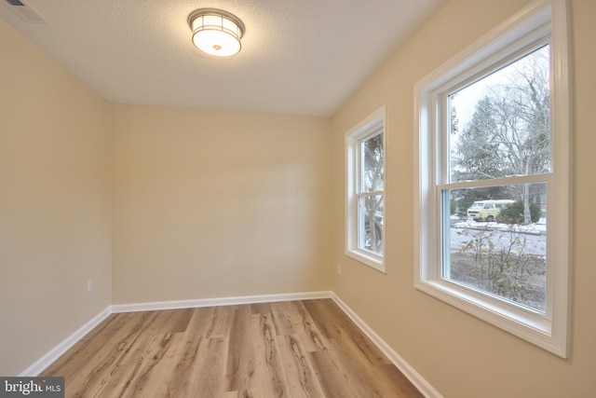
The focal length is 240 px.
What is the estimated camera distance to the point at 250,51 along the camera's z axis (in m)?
1.99

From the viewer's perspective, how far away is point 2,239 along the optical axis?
5.34 feet

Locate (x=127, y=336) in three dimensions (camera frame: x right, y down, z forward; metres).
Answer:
(-1.69, 1.35, 2.41)

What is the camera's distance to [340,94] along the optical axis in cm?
279

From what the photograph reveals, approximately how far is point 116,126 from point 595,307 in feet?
13.5

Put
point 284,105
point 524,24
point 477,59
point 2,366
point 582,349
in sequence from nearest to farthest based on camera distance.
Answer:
point 582,349 → point 524,24 → point 477,59 → point 2,366 → point 284,105

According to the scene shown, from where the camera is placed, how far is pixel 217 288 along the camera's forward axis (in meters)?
3.18

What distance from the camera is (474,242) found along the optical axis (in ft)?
4.90

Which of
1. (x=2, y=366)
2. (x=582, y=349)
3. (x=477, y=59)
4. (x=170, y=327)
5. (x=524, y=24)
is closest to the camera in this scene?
(x=582, y=349)

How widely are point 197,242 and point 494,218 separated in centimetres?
301

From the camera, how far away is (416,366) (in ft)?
5.74

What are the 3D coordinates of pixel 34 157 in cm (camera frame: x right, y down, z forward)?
(-203, -32, 188)

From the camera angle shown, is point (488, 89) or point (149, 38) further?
point (149, 38)

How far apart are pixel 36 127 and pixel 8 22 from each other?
0.69 meters

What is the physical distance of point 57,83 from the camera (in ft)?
6.98

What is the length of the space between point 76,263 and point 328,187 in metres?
2.94

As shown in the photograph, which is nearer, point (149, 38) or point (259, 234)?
point (149, 38)

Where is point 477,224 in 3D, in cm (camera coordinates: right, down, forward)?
(108, 15, 146)

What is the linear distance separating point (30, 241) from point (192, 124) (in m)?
1.95

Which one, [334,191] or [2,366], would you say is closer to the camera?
[2,366]

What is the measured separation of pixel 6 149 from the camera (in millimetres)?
1657

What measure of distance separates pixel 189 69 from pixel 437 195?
7.74 feet

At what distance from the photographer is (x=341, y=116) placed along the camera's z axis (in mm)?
3199
